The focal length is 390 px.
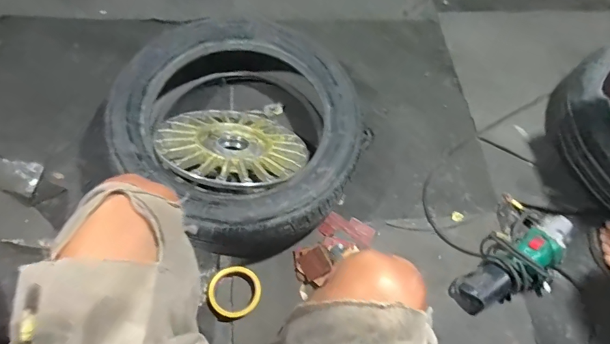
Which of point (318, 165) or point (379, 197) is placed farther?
point (379, 197)

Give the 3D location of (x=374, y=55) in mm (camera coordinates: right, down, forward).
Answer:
(186, -313, 1062)

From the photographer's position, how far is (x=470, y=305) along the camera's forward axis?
0.795 m

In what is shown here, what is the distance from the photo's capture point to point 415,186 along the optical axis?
3.060 ft

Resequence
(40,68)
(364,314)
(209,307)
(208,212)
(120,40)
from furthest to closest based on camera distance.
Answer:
(120,40)
(40,68)
(209,307)
(208,212)
(364,314)

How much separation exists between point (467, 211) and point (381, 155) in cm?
23.5

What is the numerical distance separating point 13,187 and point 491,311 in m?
1.026

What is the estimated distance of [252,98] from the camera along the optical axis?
3.315 feet

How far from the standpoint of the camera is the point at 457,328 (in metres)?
0.814

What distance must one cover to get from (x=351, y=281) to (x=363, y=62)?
77.8 centimetres

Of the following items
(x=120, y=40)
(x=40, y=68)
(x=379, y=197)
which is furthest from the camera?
(x=120, y=40)

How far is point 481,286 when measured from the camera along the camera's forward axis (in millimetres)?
762

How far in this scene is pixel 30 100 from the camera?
1.007 metres

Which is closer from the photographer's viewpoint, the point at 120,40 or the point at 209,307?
the point at 209,307

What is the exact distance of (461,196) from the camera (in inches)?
36.48

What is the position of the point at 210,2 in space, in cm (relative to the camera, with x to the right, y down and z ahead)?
(-31.8, -56.8, 132.3)

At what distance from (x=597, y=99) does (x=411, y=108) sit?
16.02 inches

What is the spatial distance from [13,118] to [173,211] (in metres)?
0.825

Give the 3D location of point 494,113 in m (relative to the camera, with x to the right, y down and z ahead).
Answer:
(0.497, -0.153, 1.037)

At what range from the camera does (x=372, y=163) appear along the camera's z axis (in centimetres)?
94.5

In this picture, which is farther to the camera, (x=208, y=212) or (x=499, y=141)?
(x=499, y=141)

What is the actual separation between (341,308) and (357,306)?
1.6cm

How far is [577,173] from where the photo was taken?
0.906 metres
